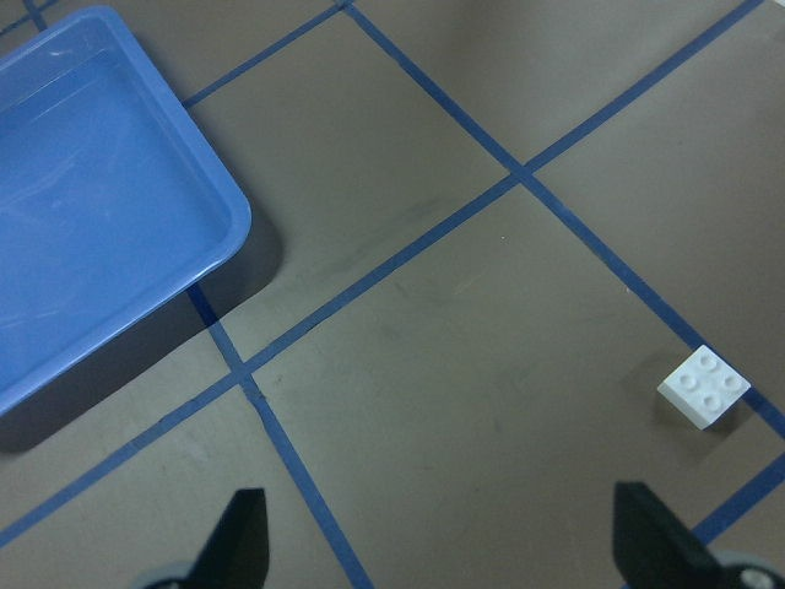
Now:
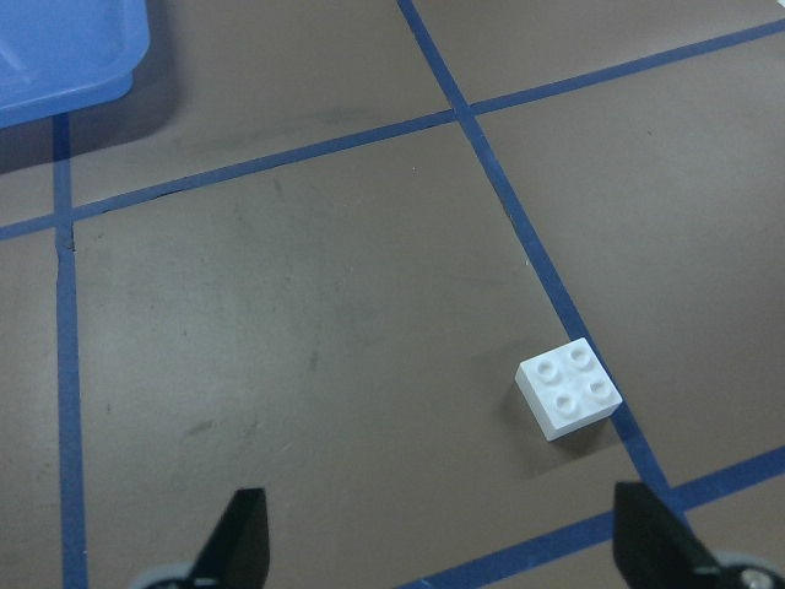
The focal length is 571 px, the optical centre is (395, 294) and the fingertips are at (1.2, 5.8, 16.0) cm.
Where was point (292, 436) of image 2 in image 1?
[509, 489]
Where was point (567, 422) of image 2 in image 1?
[717, 416]
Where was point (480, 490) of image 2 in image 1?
[666, 484]
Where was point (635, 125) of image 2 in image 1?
[666, 140]
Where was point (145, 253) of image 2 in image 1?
[321, 380]
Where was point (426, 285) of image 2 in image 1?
[556, 335]
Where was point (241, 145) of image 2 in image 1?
[353, 262]
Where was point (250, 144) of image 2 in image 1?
[361, 259]
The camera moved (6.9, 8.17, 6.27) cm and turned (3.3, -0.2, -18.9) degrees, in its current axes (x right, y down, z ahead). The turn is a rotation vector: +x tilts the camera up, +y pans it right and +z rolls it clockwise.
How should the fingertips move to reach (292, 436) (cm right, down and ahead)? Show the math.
Match in image 1: (509, 489)
Lens distortion: small
Without the rotation = (509, 489) rotated by (-3.3, 0.2, 18.9) degrees = (437, 554)
Shift in x = 437 − 292 = 145 px
Pixels from centre = 437 − 395 = 42 px
Depth = (focal length × move right − pixels from centre × move ahead) ÷ shift = (571 × 6.9 − 42 × 6.27) ÷ 145 = (3939.9 − 263.34) ÷ 145 = 3676.56 ÷ 145 = 25.4 cm
Right of the camera = (x − centre x) × depth ÷ focal length = (292 − 395) × 25.4 ÷ 571 = -4.6 cm
Down from the camera = (y − centre y) × depth ÷ focal length = (436 − 294) × 25.4 ÷ 571 = 6.3 cm
Offset = (right, down, depth) − fingertips = (-4.6, 6.3, 25.4) − (1.2, 5.8, 16.0) = (-5.8, 0.5, 9.4) cm
Is that point where the fingertips would close? no
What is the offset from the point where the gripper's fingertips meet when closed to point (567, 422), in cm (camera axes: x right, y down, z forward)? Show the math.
Match in image 1: (717, 416)
Lens distortion: small
Without the rotation = (717, 416) rotated by (-3.3, 0.2, 18.9) degrees = (662, 551)
Shift in y = 551 − 422 = 129 px
Pixels from centre = 551 − 294 = 257 px
Depth = (focal length × move down − pixels from centre × move ahead) ÷ shift = (571 × 8.17 − 257 × 6.27) ÷ 129 = (4665.07 − 1611.39) ÷ 129 = 3053.68 ÷ 129 = 23.7 cm
Right of the camera = (x − centre x) × depth ÷ focal length = (567 − 395) × 23.7 ÷ 571 = 7.1 cm
Down from the camera = (y − centre y) × depth ÷ focal length = (422 − 294) × 23.7 ÷ 571 = 5.3 cm
Offset = (right, down, depth) − fingertips = (7.1, 5.3, 23.7) − (1.2, 5.8, 16.0) = (5.9, -0.5, 7.7) cm
Is that point where the fingertips would close? no
